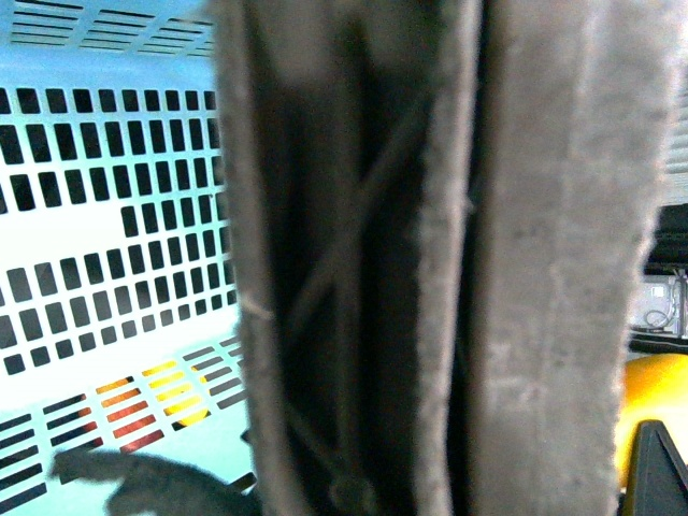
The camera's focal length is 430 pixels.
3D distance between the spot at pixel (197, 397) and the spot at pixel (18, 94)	20.9 centimeters
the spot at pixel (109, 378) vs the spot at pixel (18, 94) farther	The spot at pixel (109, 378)
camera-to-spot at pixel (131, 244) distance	29.0 centimeters
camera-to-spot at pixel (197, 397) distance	29.6 centimeters
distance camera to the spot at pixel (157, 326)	31.6 centimeters
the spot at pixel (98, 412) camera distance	27.7 centimeters
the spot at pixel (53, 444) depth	25.6 centimeters
